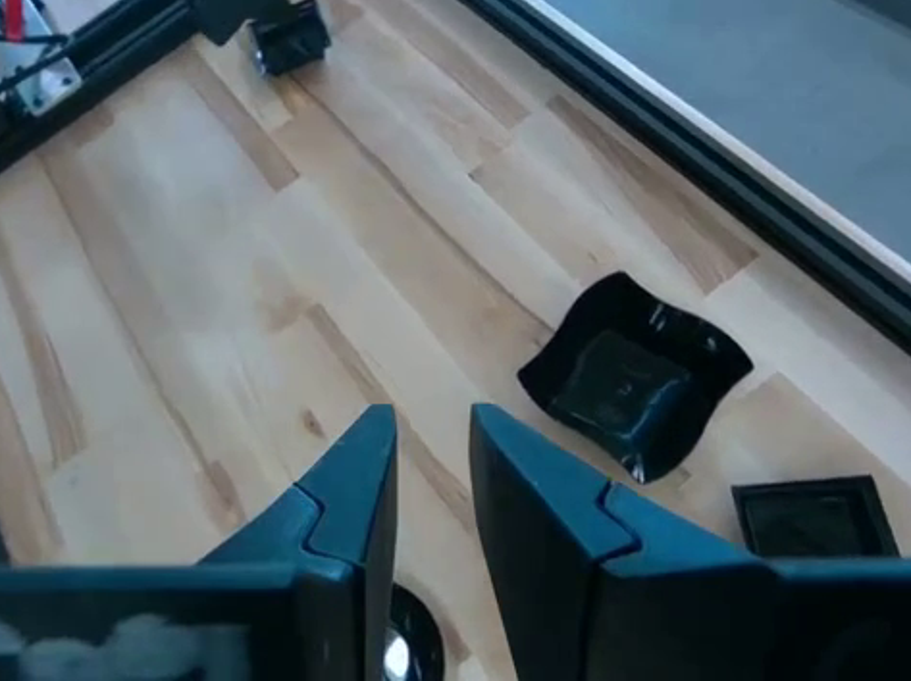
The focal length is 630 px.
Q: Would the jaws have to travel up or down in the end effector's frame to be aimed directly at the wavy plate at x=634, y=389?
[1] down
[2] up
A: [1] down
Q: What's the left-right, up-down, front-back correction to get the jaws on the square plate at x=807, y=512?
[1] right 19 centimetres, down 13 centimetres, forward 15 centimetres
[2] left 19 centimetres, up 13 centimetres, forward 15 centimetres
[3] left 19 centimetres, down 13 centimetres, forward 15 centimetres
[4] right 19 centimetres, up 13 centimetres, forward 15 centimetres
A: [1] right 19 centimetres, down 13 centimetres, forward 15 centimetres
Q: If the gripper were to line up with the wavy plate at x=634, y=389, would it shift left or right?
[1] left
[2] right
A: [2] right
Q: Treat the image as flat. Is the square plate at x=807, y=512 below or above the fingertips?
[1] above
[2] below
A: [2] below
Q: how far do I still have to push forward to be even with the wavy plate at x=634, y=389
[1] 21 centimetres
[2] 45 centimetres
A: [1] 21 centimetres
